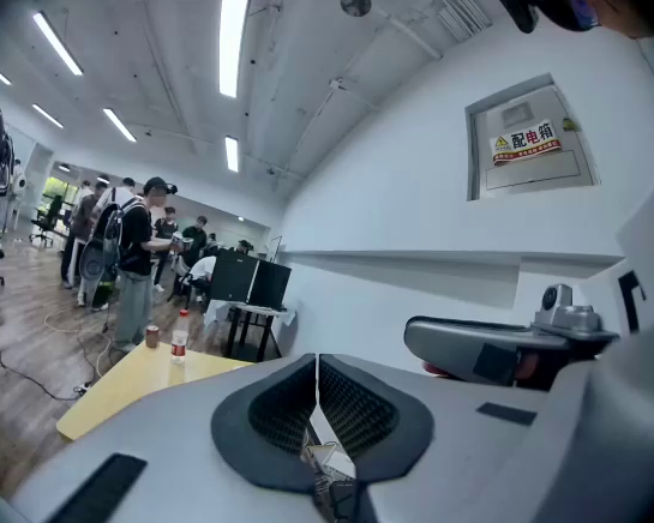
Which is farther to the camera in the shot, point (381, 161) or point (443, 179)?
point (381, 161)

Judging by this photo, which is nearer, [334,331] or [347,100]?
[334,331]

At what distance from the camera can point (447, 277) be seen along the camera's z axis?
2.419 ft

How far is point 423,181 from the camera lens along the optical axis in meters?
0.85

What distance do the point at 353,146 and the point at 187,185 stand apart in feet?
14.08

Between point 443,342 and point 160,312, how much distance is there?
3142mm

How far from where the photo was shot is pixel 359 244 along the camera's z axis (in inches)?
46.69

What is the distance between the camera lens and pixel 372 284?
3.815 feet

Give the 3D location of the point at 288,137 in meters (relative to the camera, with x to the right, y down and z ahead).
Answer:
(-0.609, -2.055, 2.619)

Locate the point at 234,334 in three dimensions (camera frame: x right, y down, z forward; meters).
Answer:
(-1.039, 0.825, 1.819)

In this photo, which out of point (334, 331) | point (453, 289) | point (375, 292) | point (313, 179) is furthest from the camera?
point (313, 179)

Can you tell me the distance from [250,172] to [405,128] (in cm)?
404.4

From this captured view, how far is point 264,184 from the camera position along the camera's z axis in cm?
450.7

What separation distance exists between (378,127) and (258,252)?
166.38 inches

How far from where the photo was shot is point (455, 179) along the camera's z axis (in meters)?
0.67

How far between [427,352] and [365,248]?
1025mm

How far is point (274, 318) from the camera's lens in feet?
9.46

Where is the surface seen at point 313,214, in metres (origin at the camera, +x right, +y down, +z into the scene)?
(-0.166, -0.608, 2.274)

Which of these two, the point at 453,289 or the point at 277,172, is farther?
the point at 277,172

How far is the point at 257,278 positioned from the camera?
1.71 meters

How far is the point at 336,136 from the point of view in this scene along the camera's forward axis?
2270mm

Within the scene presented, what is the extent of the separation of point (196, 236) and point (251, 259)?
6.847 ft

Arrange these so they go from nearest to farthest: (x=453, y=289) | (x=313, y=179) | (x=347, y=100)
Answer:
1. (x=453, y=289)
2. (x=347, y=100)
3. (x=313, y=179)
